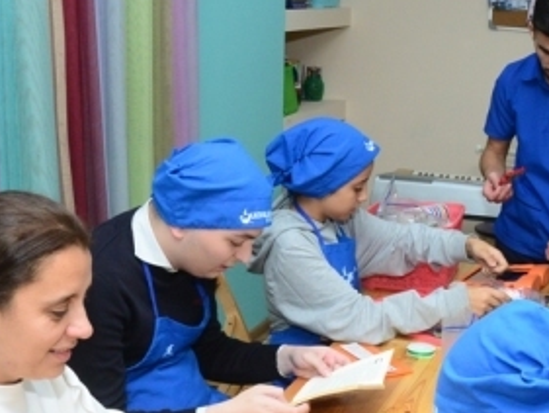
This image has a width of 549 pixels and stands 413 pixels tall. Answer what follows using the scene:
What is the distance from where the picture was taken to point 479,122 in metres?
5.11

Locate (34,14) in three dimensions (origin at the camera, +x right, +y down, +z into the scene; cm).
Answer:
(-61, -49, 275)

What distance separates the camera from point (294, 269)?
2.32 m

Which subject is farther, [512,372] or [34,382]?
[34,382]

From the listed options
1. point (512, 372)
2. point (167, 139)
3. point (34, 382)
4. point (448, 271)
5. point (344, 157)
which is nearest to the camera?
point (512, 372)

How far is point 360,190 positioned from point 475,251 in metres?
0.45

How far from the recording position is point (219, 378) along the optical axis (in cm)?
226

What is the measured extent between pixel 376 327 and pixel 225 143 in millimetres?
578

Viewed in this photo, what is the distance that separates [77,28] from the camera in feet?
9.94

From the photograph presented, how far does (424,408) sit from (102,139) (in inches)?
62.1

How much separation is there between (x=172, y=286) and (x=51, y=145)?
0.93 metres

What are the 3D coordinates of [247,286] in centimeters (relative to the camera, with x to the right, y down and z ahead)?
(-12, 35, 444)

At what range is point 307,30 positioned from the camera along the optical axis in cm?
510

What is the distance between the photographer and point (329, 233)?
249cm

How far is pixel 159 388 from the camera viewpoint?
209cm

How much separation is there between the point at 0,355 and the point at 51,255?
0.15m

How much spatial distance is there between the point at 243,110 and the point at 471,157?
1523mm

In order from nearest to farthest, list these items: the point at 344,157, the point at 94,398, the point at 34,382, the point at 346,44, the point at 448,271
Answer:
the point at 34,382
the point at 94,398
the point at 344,157
the point at 448,271
the point at 346,44

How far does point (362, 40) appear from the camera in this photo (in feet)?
17.3

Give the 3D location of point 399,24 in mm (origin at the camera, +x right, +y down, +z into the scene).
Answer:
(631, -910, 5181)

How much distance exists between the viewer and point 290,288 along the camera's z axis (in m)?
2.35

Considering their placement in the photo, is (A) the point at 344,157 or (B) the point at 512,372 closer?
(B) the point at 512,372
